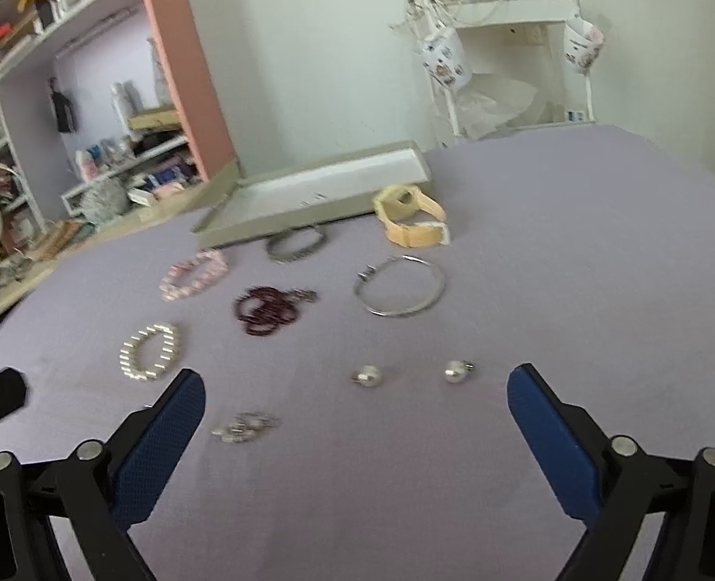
Of the spot at (286, 163) and the spot at (156, 207), the more remote from the camera is the spot at (286, 163).
From the viewpoint of this photo, the spot at (268, 148) is 99.6 cm away.
The estimated depth of the spot at (497, 350) from the camera is 21.3 cm.
From where the picture was taken, the spot at (174, 385) is about 9.3 cm away.
The estimated depth of the spot at (501, 359) from the camera is 20.7 cm.
The spot at (439, 52) sits 55.9 cm from the camera.
From the spot at (174, 385) to the spot at (439, 52) it is 68.3 cm.
